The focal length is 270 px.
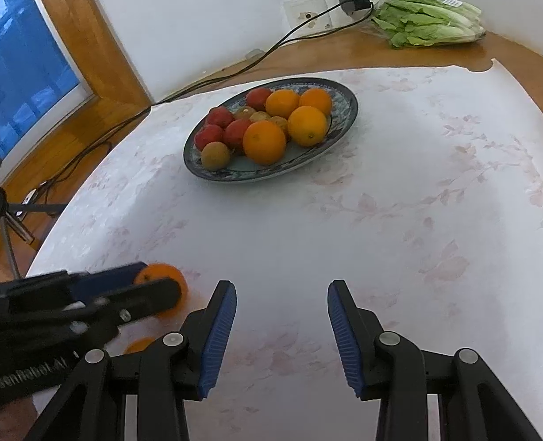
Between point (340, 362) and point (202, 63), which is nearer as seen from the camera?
point (340, 362)

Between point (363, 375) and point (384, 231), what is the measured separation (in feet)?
0.358

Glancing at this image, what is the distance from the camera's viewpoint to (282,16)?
445 millimetres

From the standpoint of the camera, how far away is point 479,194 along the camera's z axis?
0.145 metres

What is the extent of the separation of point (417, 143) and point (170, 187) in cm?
23.4

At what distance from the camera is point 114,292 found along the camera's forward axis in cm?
11.7

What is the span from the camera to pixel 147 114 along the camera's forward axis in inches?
18.83

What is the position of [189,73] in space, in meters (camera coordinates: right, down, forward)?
(-0.175, -0.306, 0.493)

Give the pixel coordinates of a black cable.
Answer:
(274,51)

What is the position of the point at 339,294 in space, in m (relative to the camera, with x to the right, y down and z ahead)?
(0.027, 0.029, 0.102)

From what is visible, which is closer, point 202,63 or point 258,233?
point 258,233

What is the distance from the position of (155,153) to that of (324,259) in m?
0.271

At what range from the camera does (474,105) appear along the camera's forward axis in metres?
0.197

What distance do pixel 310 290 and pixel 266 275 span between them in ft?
0.100

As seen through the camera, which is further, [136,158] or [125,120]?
[125,120]

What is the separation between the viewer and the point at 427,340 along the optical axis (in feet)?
0.365

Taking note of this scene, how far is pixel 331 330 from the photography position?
134 millimetres

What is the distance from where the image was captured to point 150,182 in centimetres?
28.5
